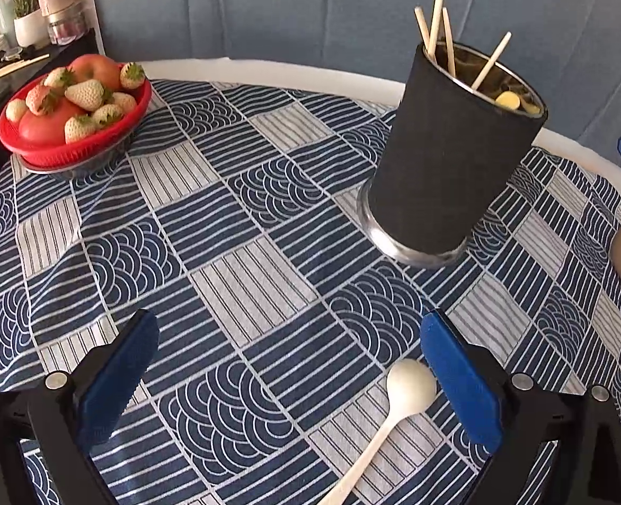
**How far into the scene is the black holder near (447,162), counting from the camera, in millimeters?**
Roughly 197 millimeters from the viewpoint.

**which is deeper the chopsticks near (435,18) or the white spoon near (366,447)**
The white spoon is further.

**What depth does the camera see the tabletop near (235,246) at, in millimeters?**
265 millimeters, roughly.

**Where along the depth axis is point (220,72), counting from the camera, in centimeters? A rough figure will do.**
Approximately 45 centimeters.

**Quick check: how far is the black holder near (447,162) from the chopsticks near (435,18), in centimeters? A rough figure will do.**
Approximately 10 centimeters.

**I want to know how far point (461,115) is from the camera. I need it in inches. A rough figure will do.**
I'd say 7 inches.

